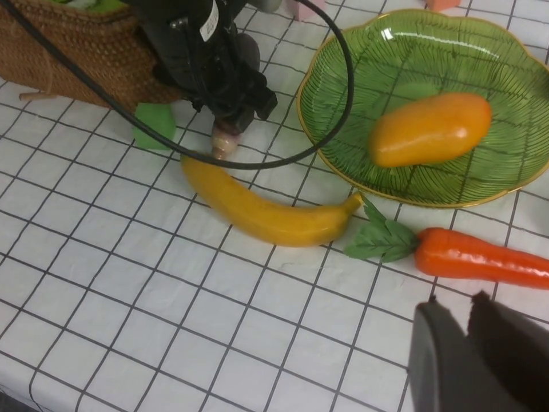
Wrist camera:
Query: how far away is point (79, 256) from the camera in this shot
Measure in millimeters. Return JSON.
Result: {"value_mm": 493}
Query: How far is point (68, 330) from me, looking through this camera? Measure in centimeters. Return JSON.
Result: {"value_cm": 45.5}
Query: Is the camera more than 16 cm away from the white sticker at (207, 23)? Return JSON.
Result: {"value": true}
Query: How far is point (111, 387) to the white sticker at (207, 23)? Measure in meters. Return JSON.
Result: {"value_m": 0.301}
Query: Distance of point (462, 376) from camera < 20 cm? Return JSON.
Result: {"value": true}
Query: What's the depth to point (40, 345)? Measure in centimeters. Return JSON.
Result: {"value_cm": 44.9}
